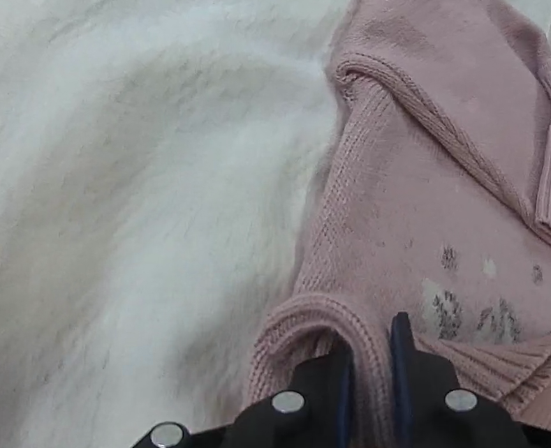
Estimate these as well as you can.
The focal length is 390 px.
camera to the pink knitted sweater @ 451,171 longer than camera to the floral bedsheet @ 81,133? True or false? true
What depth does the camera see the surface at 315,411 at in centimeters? ~7.6 cm
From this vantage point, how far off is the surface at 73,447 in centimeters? ~9.4 cm
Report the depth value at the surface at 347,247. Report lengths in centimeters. ~14.6 cm
